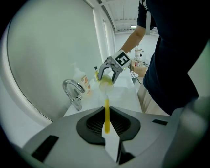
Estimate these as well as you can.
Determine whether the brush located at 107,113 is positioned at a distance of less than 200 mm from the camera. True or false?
True
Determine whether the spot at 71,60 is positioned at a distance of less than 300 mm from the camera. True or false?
False
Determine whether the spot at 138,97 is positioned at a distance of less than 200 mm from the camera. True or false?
False
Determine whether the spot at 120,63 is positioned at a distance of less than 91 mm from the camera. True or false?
False
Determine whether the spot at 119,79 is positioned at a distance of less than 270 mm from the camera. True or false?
False
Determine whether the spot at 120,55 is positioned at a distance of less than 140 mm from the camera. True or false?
False
